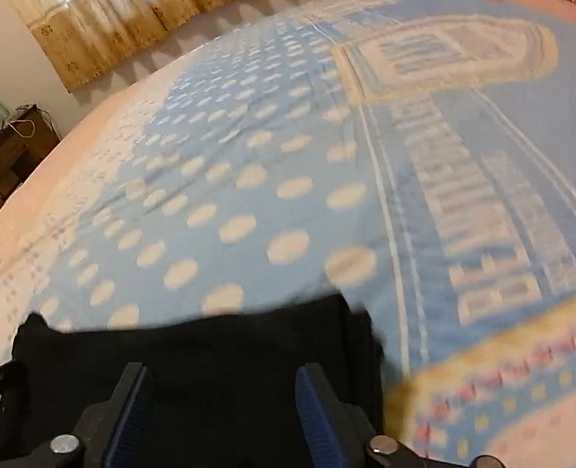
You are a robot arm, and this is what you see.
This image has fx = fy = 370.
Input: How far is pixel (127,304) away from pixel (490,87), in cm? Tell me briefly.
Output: roughly 39.6 centimeters
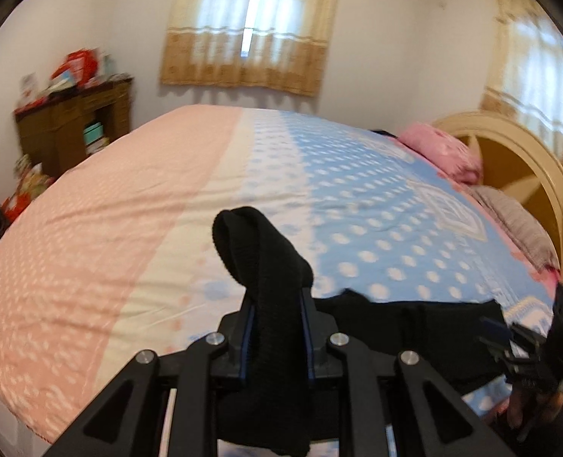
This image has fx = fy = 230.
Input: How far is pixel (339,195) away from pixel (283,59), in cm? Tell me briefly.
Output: roughly 191.1 centimeters
